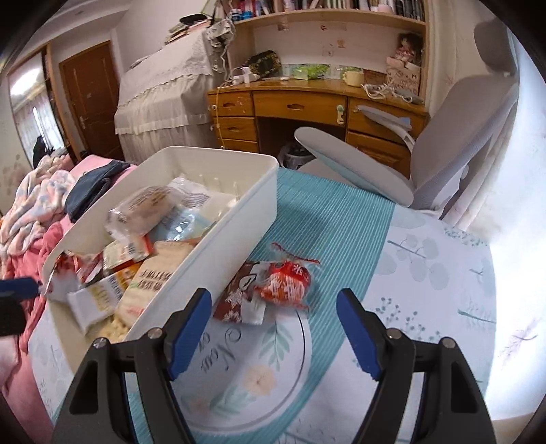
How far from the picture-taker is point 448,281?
0.20 m

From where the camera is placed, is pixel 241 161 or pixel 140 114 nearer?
pixel 241 161

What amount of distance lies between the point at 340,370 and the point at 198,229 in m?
0.23

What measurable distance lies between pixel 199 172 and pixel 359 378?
0.37 meters

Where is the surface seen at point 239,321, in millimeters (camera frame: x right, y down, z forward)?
(-34, 85, 192)

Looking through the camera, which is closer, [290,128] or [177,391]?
[177,391]

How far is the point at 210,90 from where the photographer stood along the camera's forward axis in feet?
3.29

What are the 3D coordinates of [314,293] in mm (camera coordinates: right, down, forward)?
(44, 64, 219)

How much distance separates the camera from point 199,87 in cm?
104.3

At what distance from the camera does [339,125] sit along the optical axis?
2.670 ft

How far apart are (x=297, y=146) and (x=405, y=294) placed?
1.41 metres

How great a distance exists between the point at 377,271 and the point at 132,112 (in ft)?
6.98

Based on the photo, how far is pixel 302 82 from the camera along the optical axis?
0.90 metres

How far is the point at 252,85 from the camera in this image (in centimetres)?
93.1

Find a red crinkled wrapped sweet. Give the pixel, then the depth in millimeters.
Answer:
(289, 282), 197 millimeters

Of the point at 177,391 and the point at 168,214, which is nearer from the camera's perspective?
the point at 177,391

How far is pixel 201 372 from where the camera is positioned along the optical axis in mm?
168

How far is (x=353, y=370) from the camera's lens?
0.16 meters
